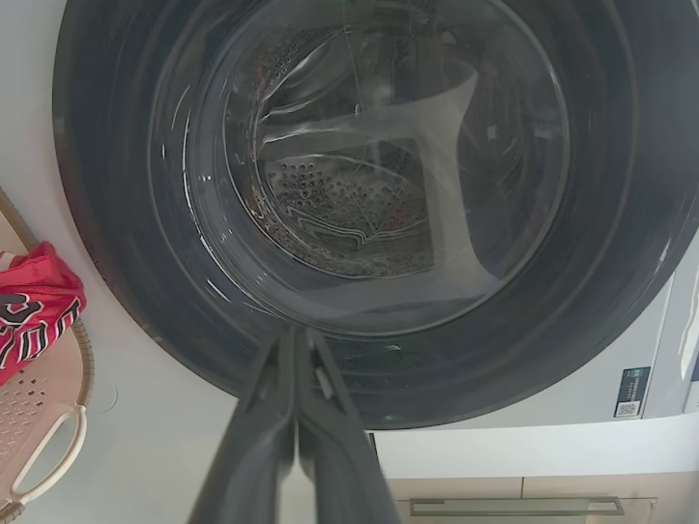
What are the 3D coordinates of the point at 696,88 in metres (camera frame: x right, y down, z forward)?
(0.184, -0.092, 0.266)

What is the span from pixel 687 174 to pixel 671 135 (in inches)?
0.97

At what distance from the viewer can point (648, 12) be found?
0.259 m

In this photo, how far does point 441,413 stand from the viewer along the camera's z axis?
14.68 inches

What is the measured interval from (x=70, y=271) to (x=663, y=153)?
15.80 inches

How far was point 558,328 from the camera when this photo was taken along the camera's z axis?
1.166 ft

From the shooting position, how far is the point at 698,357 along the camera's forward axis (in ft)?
1.290

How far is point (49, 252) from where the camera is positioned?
0.321 meters

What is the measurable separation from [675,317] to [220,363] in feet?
1.128

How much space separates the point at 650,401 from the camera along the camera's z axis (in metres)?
0.413

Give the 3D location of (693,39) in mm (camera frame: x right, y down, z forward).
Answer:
(177, -115, 257)

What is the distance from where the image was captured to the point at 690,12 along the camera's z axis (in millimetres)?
252

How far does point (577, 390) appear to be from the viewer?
0.405 metres

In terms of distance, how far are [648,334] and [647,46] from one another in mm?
214

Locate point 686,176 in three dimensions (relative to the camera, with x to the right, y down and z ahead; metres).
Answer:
(0.194, -0.049, 0.291)

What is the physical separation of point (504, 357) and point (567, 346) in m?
0.043

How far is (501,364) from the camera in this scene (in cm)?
37.1
